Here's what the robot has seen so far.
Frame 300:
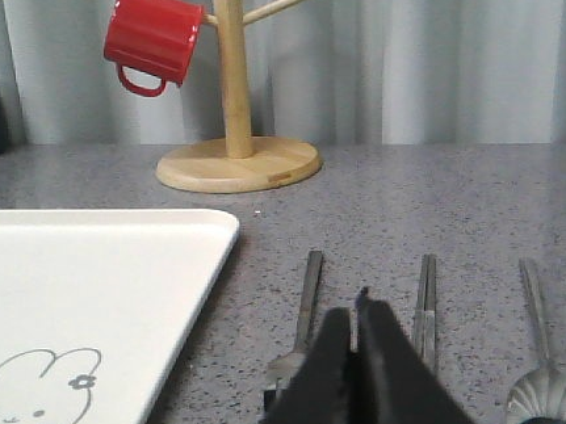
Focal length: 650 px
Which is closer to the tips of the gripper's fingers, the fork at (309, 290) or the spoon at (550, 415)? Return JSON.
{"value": "spoon"}
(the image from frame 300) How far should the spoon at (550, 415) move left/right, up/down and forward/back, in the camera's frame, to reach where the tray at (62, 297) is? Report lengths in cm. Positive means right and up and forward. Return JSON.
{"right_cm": -24.4, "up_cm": 2.6, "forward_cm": 11.2}
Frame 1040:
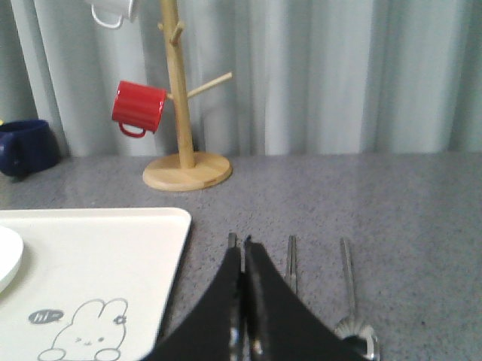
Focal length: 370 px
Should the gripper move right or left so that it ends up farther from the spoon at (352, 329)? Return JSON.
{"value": "left"}
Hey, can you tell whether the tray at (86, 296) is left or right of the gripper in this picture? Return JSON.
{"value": "left"}
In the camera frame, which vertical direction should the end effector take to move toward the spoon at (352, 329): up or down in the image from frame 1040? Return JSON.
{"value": "down"}
